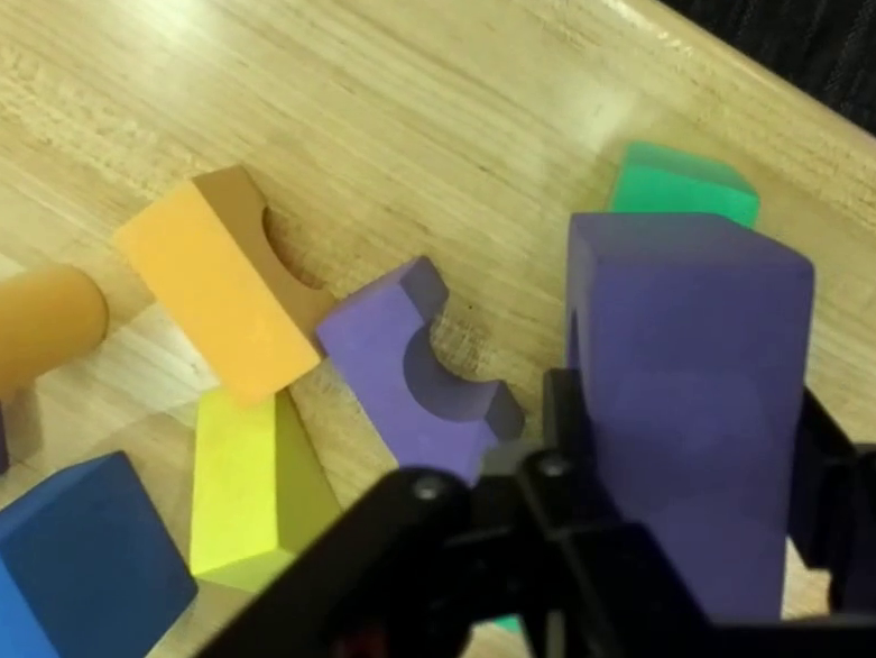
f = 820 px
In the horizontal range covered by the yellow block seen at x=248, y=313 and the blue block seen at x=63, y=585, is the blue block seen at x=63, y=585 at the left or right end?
Left
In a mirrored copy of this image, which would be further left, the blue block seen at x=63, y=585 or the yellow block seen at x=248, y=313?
The yellow block
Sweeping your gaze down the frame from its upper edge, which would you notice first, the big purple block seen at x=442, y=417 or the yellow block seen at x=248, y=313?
The yellow block
